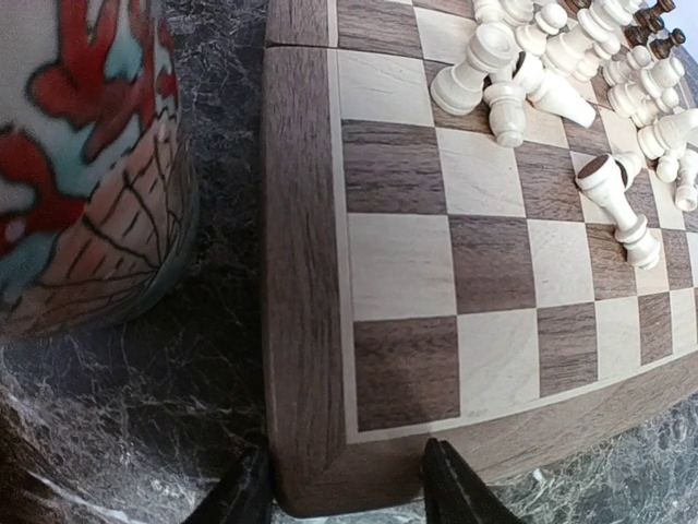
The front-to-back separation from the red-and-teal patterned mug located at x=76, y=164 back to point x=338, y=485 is 56 millimetres.
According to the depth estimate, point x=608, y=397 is 110 millimetres from the camera.
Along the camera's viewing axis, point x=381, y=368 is 96 millimetres out.
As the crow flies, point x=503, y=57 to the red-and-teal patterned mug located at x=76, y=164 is 103 millimetres.
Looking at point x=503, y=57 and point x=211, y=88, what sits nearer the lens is point x=503, y=57.
